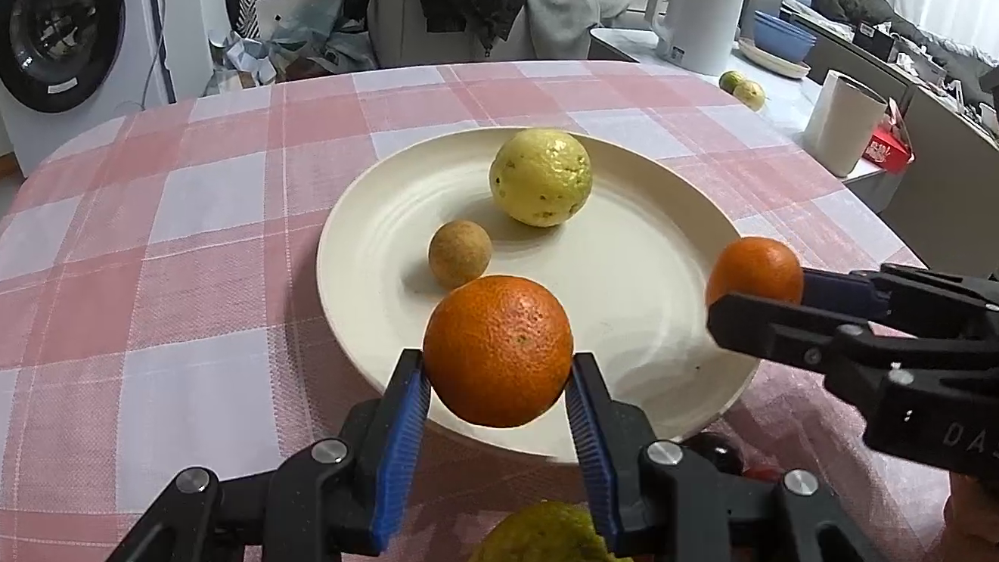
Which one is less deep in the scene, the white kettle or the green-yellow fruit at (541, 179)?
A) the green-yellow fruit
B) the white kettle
A)
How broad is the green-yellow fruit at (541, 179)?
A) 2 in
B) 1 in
A)
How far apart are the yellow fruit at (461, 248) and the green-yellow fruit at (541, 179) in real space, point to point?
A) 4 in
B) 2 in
B)
